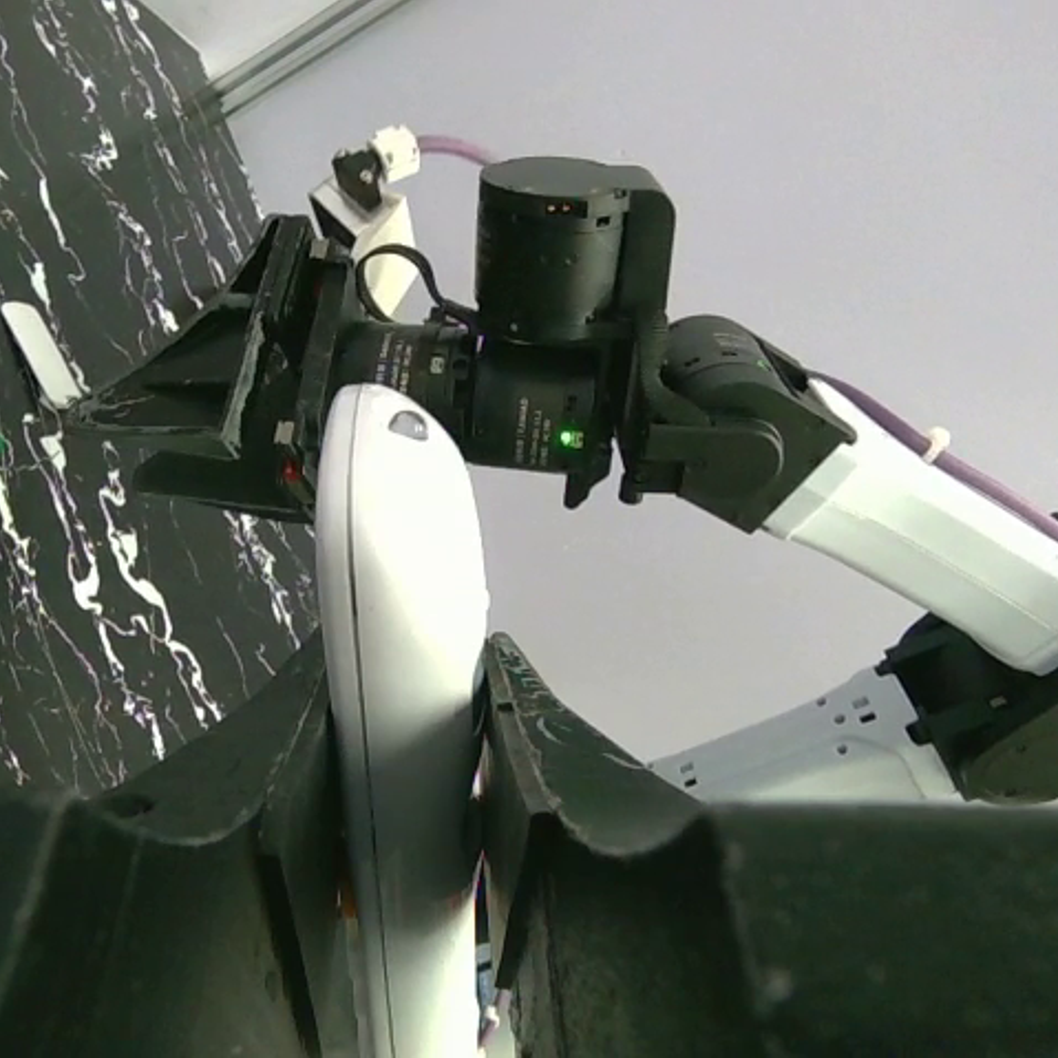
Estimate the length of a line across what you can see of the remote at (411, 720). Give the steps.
Real size: about 1.6 cm
Edge pixels: (337, 727), (471, 716)
Apparent size = sqrt((471 - 337)^2 + (727 - 716)^2) = 134 px
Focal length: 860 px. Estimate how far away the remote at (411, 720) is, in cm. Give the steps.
Distance from the camera = focal length * real size / apparent size = 860 * 1.6 / 134 = 10.3 cm
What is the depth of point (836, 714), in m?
0.48
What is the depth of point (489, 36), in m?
0.84
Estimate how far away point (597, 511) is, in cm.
84.6
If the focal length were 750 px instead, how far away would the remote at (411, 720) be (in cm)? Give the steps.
Distance from the camera = focal length * real size / apparent size = 750 * 1.6 / 134 = 9.0 cm
